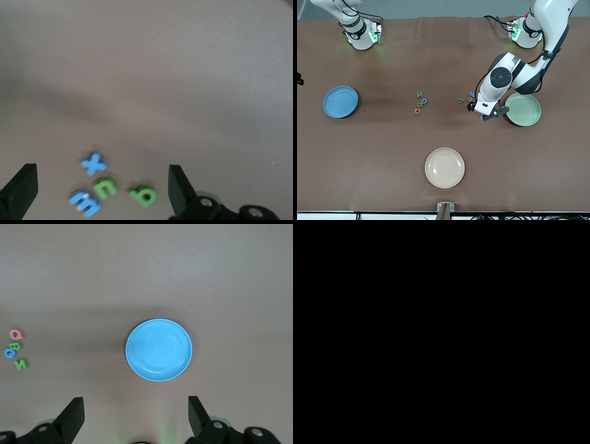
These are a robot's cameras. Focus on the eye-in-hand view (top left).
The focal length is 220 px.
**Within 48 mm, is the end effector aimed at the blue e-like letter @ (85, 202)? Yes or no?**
No

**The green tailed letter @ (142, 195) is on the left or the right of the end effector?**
With the gripper as reference, the green tailed letter @ (142, 195) sits to the right.

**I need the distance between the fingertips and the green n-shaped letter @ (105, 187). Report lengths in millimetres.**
From the end effector fingertips to the green n-shaped letter @ (105, 187) it is 139 mm.

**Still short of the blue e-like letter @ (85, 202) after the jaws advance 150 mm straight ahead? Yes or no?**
No

